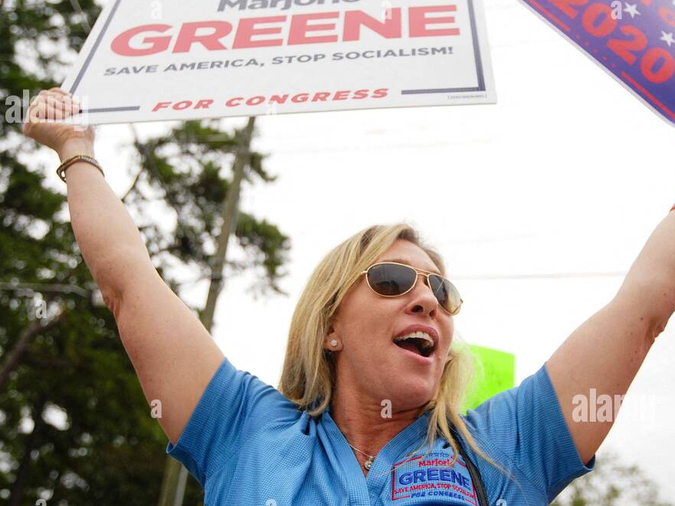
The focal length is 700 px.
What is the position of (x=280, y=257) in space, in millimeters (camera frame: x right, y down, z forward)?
(-980, 86, 12267)

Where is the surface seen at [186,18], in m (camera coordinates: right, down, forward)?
(-0.39, -0.61, 1.84)

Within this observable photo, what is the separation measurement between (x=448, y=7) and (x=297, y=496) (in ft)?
3.98

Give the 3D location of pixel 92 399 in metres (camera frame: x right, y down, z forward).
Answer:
(-5.26, 3.17, 15.58)

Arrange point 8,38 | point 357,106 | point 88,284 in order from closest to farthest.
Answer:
point 357,106
point 8,38
point 88,284

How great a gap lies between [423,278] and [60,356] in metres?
14.6

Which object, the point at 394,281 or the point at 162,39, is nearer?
the point at 394,281

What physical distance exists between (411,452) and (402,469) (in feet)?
0.17

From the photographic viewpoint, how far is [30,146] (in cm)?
1157

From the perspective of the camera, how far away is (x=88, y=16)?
26.5 feet

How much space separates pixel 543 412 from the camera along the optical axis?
4.10 ft

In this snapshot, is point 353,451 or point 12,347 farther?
point 12,347

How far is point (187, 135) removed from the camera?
1087cm

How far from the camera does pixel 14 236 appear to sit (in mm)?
12692

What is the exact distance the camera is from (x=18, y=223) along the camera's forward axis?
12764 mm

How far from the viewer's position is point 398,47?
5.37ft

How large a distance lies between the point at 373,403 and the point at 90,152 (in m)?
0.84

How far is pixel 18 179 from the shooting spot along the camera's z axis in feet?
39.6

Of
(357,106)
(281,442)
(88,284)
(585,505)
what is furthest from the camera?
(585,505)

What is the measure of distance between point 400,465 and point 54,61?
10.2m

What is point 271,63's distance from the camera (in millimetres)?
1671

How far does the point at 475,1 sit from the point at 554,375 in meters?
1.00

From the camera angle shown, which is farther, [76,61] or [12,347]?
[12,347]
